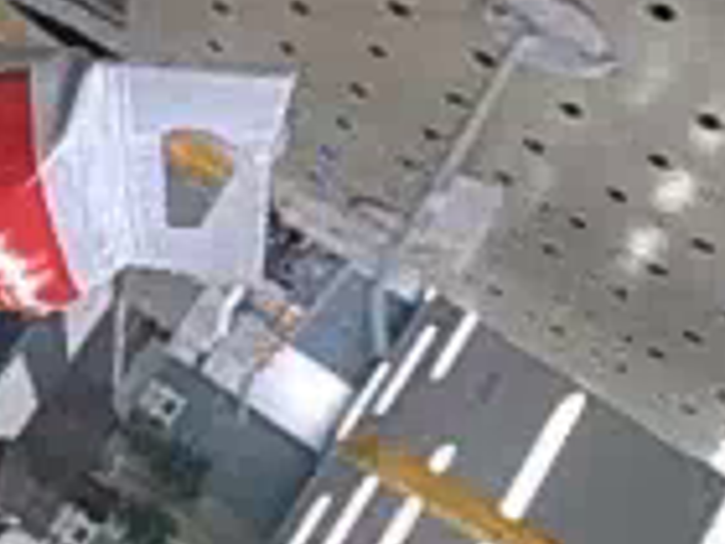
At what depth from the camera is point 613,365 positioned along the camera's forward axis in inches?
19.34

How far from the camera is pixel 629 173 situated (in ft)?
1.20

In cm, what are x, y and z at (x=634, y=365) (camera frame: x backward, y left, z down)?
(-48.5, -10.3, 3.6)

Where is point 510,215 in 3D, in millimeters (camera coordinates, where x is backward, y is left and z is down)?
(-426, -50, -21)

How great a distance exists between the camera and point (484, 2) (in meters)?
0.32

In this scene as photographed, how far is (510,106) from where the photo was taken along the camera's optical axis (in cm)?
36.6

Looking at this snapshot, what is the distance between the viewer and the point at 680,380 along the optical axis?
0.47 m

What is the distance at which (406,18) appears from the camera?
0.35 metres

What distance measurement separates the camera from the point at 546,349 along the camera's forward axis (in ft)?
1.69

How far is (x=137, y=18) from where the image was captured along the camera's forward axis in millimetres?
444

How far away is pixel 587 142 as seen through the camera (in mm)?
361
